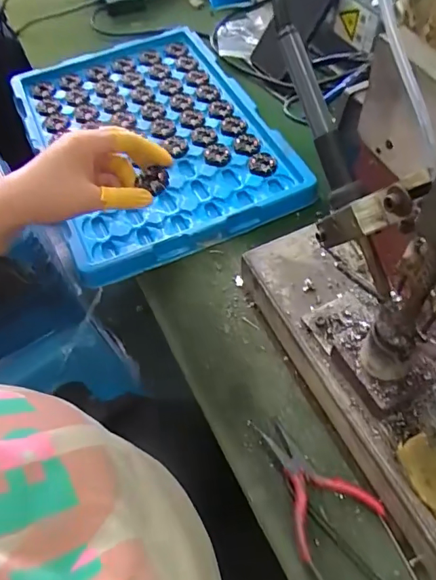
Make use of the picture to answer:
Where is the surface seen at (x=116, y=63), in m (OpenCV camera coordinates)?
(-0.147, -0.328, 0.679)

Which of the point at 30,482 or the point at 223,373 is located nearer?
the point at 30,482

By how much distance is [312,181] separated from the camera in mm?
508

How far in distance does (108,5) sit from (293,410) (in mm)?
766

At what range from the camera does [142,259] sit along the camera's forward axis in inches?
18.43

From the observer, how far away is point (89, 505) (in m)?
0.286

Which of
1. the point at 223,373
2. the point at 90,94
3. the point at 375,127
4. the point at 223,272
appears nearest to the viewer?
the point at 375,127

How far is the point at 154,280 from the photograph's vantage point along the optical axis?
0.483 m

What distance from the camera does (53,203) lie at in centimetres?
38.0

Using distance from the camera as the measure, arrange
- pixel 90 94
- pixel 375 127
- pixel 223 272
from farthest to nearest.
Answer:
pixel 90 94
pixel 223 272
pixel 375 127

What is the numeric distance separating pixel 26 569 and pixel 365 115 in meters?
0.312

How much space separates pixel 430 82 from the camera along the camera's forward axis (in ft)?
0.698

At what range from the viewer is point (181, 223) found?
0.515 metres

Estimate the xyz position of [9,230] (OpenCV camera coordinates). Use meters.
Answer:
(-0.170, -0.049, 0.378)

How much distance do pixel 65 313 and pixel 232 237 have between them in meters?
0.393

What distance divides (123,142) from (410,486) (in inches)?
13.69

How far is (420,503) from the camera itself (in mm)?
300

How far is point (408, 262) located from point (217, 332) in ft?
0.728

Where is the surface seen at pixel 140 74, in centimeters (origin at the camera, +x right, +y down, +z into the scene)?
(-11.0, -30.9, 67.0)

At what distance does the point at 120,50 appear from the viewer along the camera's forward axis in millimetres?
712

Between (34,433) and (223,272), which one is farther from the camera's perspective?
(223,272)

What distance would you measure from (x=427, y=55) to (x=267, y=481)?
0.303 m

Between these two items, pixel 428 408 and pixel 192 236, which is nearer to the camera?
pixel 428 408
